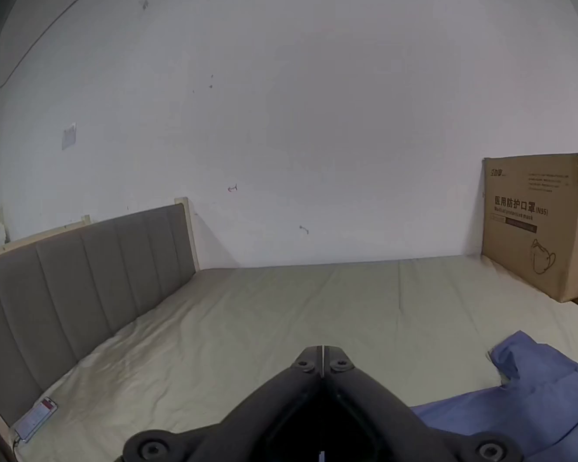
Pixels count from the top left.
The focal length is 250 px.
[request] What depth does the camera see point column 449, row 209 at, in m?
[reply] about 1.012 m
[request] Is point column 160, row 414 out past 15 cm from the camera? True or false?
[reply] true
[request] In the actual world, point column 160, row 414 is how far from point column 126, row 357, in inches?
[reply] about 10.0 in
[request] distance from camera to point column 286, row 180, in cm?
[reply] about 111.9 cm
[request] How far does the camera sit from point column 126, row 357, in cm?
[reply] about 52.0 cm
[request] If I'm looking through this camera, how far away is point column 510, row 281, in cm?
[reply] about 66.0 cm
